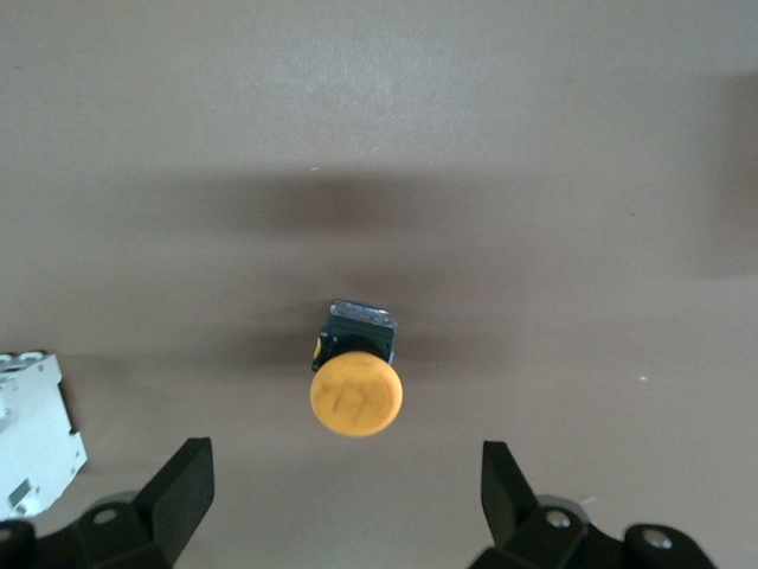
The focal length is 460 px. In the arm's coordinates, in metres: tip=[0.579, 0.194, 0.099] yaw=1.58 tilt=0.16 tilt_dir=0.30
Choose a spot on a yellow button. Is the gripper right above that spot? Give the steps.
Yellow button: at (354, 396)
Spot straight below the gripper: (352, 410)
Offset right in the picture ≈ 0.001 m
Offset up in the picture ≈ 0.007 m
Picture right, in the arm's axes = (cos(yaw), sin(yaw)) = (cos(1.58), sin(1.58)) = (-0.009, 1.000)
Picture up, in the arm's axes = (-sin(yaw), cos(yaw)) = (-1.000, -0.009)
Move = offset right × picture right + offset up × picture up = 0.001 × (-0.009, 1.000) + 0.007 × (-1.000, -0.009) = (-0.007, 0.001) m
Goal = tip + move = (0.579, 0.194) + (-0.007, 0.001) = (0.572, 0.195) m
Distance to move = √((-0.007)² + 0.001²) = 0.007 m
Lined up (within 0.02 m)? 0.007 < 0.02, so yes
